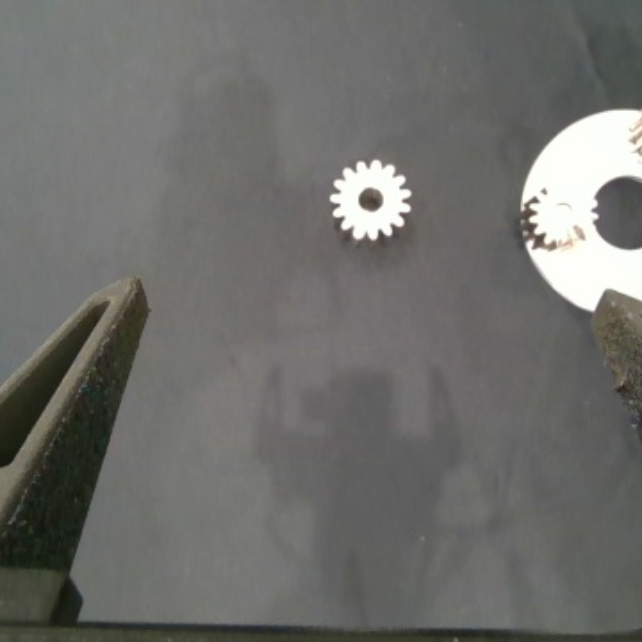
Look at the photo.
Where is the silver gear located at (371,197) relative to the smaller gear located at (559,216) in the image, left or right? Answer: left
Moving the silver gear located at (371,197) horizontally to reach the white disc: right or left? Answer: right
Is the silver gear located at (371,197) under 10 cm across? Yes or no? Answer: yes
